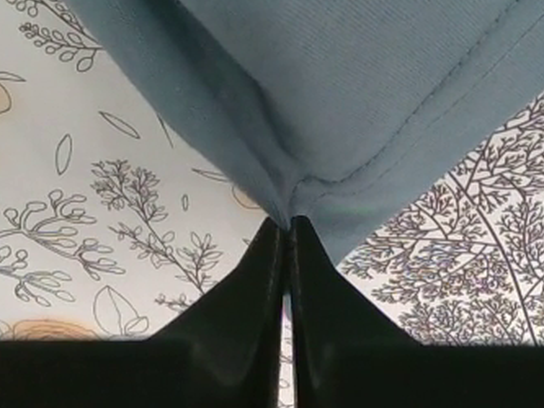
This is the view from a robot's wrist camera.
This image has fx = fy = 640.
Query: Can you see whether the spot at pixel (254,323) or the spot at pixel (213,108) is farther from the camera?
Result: the spot at pixel (213,108)
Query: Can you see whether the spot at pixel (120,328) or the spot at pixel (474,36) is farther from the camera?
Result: the spot at pixel (120,328)
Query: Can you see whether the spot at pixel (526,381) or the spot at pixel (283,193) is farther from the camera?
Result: the spot at pixel (283,193)
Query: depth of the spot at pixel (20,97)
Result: roughly 14.7 cm
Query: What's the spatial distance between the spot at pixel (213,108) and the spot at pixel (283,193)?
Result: roughly 2.8 cm
